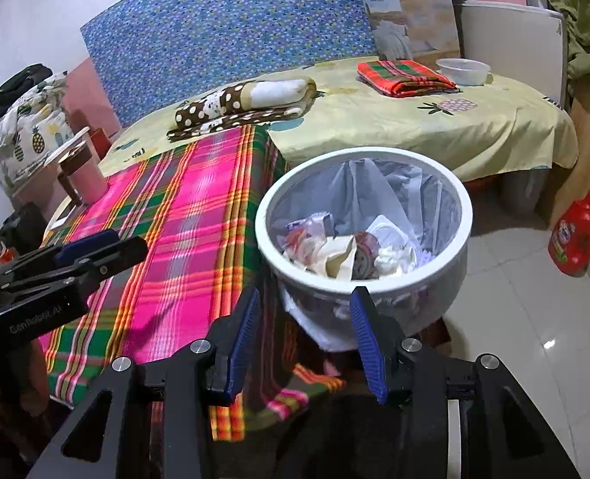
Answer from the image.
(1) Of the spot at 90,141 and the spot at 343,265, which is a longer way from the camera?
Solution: Farther: the spot at 90,141
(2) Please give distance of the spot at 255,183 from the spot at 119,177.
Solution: It's about 0.42 m.
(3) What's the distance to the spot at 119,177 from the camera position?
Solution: Roughly 0.56 m.
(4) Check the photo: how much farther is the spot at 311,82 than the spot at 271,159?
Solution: About 0.29 m further away.
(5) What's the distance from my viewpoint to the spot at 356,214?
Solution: The spot at 356,214 sits about 0.40 m away.
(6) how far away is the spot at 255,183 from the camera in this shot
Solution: Close to 0.39 m.
